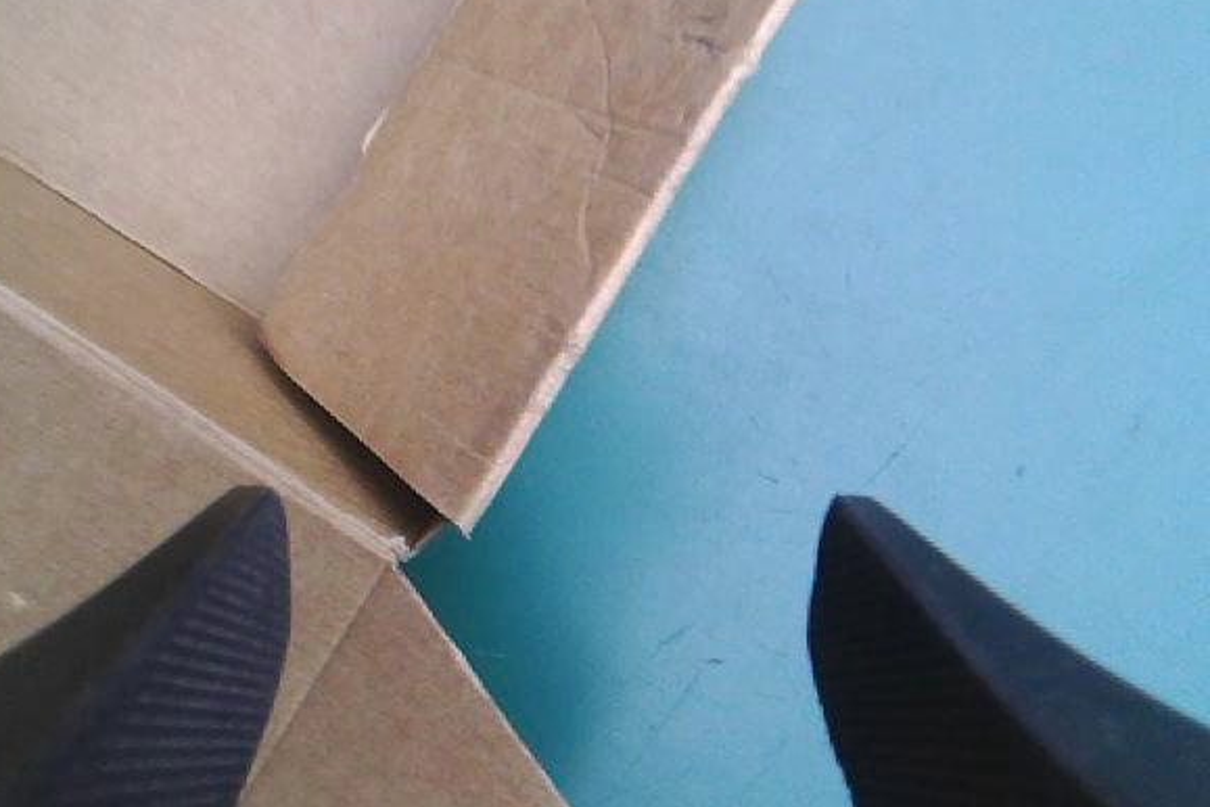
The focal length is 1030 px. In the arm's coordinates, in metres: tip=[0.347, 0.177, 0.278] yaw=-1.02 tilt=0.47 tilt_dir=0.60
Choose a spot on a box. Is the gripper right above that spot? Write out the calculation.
Box: pixel (377, 101)
Where the gripper would land: (556, 468)
Offset right in the picture ≈ -0.056 m
Offset up in the picture ≈ 0.109 m
Picture right, in the arm's axes = (cos(yaw), sin(yaw)) = (cos(-1.02), sin(-1.02)) = (0.523, -0.852)
Picture up, in the arm's axes = (-sin(yaw), cos(yaw)) = (0.852, 0.523)
Move = offset right * picture right + offset up * picture up = -0.056 * (0.523, -0.852) + 0.109 * (0.852, 0.523) = (0.064, 0.105) m
Target = tip + move = (0.347, 0.177) + (0.064, 0.105) = (0.411, 0.282) m
Length of the move = sqrt(0.064^2 + 0.105^2) = 0.123 m
Lined up (within 0.02 m)? 0.123 >= 0.02, so no
